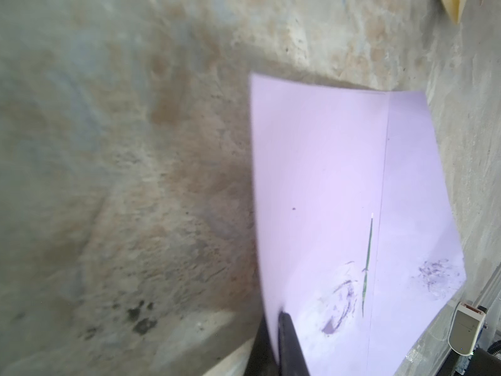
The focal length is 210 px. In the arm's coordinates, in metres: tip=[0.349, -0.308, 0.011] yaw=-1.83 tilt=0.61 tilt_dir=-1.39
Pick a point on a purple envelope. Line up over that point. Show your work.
Purple envelope: pixel (361, 263)
Going straight down, the gripper lands at: (264, 317)
Gap right in the image ≈ 0.064 m
Gap up in the image ≈ 0.009 m
Image right, in the arm's axes = (cos(yaw), sin(yaw)) = (cos(-1.83), sin(-1.83)) = (-0.256, -0.967)
Image up, in the arm's axes = (-sin(yaw), cos(yaw)) = (0.967, -0.256)
Move = gap right × image right + gap up × image up = 0.064 × (-0.256, -0.967) + 0.009 × (0.967, -0.256) = (-0.008, -0.064) m
New position = tip + move = (0.349, -0.308) + (-0.008, -0.064) = (0.341, -0.372) m
Distance to move = √((-0.008)² + (-0.064)²) = 0.064 m
Lined up already (within 0.02 m)? 0.064 ≥ 0.02, so no
